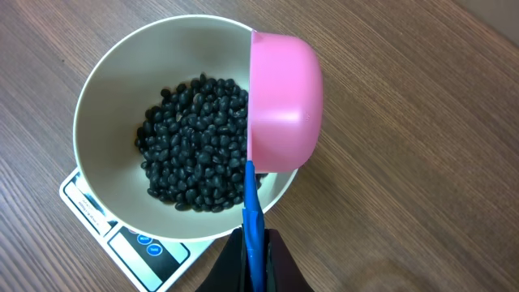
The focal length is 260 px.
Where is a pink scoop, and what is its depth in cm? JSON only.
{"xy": [285, 90], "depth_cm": 12.6}
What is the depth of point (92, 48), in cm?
31.3
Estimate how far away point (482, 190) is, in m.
0.270
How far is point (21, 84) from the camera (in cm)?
30.7
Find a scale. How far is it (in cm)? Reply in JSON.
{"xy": [154, 260], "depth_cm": 24.7}
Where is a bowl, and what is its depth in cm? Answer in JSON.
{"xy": [188, 45], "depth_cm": 22.3}
